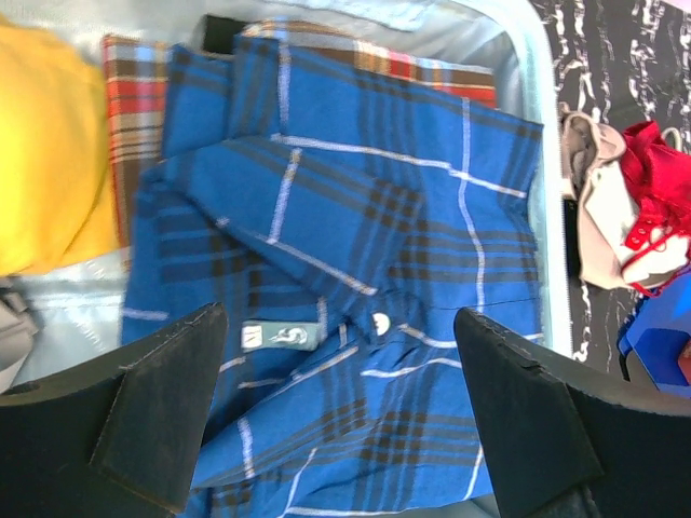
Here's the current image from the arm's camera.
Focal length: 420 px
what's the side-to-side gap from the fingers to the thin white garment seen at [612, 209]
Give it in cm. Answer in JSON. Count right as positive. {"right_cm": 28.6}
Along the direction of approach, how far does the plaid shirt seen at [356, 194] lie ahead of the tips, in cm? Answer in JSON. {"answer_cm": 8.4}
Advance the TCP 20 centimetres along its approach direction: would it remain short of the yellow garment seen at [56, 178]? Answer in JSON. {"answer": false}
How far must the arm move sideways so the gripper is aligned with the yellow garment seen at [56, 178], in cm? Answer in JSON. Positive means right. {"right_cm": -15.6}
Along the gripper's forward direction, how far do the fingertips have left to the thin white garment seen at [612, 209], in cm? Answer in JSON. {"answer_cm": 25.4}
